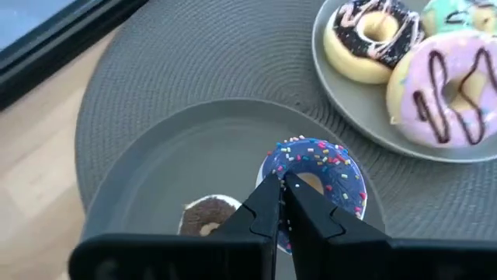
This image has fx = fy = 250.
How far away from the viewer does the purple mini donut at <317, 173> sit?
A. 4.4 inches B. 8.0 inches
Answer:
A.
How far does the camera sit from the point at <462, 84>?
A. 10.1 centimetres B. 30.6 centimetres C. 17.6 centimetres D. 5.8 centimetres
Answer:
C.
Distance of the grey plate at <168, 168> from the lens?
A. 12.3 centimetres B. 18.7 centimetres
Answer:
B.
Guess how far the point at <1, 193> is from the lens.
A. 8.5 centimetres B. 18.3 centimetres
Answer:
B.
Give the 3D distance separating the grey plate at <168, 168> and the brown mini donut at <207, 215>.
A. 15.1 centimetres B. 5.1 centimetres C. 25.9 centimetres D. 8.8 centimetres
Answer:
B.
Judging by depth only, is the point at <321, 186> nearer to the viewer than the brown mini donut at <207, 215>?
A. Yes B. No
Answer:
A.
